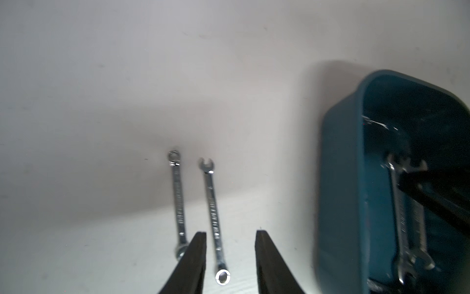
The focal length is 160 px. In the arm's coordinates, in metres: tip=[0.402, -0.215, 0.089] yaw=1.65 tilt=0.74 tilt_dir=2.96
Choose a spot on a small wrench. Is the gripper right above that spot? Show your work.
Small wrench: at (213, 216)
Where the gripper would land: (216, 216)
Offset right in the image: about -0.003 m
Offset up in the image: about 0.000 m
Image right, in the arm's axes = (cos(yaw), sin(yaw)) = (cos(1.65), sin(1.65)) = (-0.079, 0.997)
Image up, in the arm's axes = (-sin(yaw), cos(yaw)) = (-0.997, -0.079)
Move = offset right * image right + offset up * image up = -0.003 * (-0.079, 0.997) + 0.000 * (-0.997, -0.079) = (0.000, -0.003) m
Target = tip + move = (0.402, -0.215) + (0.000, -0.003) = (0.402, -0.218) m
Distance to move = sqrt(0.000^2 + (-0.003)^2) = 0.003 m
Lined up (within 0.02 m)? 0.003 < 0.02, so yes
